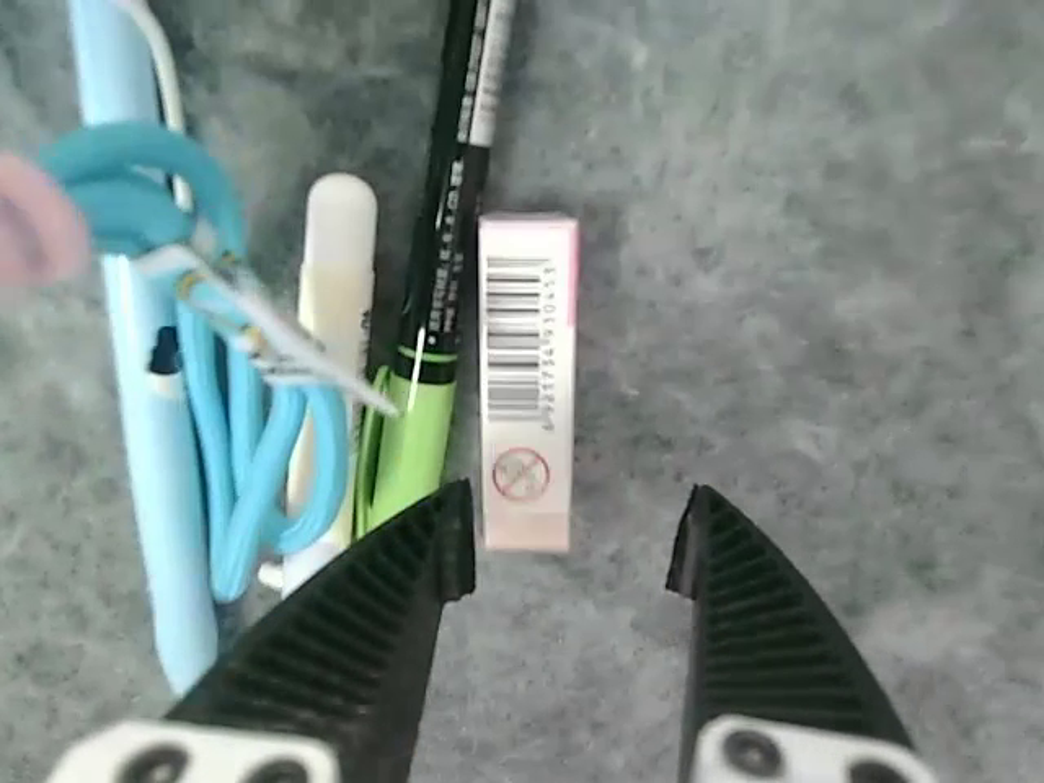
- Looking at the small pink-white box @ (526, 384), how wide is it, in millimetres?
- 16 millimetres
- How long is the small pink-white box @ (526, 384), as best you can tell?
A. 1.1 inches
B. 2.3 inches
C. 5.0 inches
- B
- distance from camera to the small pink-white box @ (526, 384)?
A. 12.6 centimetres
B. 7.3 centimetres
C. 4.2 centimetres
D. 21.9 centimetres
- A
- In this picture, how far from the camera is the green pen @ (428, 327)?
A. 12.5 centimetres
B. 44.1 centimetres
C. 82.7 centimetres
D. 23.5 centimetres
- A
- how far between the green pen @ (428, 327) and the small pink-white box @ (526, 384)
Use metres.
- 0.019 metres
